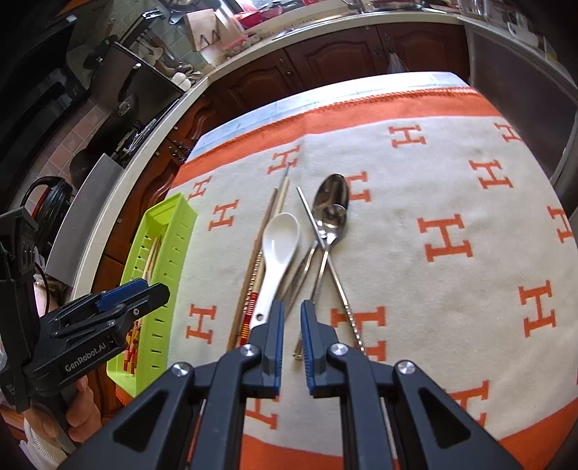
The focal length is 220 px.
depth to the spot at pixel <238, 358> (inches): 3
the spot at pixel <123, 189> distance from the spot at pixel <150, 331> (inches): 16
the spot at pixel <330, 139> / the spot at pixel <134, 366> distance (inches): 17
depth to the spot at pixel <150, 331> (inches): 8
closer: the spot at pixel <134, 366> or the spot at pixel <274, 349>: spot at pixel <274, 349>
